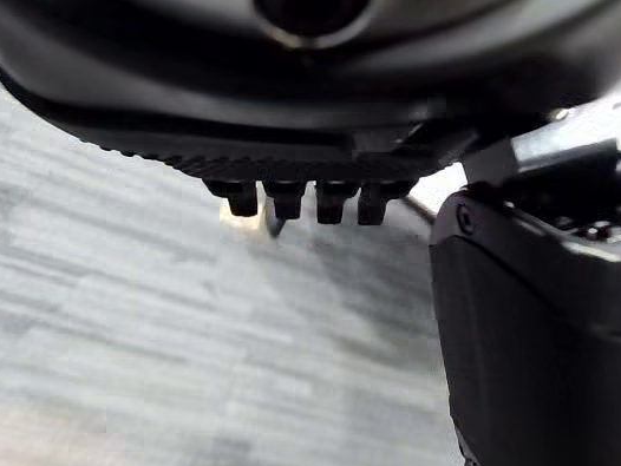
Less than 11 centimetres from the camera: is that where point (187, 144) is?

Yes

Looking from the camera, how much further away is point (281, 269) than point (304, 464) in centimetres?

It's 31.6 centimetres deeper.

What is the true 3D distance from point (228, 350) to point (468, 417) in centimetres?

72.4 centimetres or so.

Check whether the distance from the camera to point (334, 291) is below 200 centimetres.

Yes

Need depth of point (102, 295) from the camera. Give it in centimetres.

Looks like 69.0 centimetres.

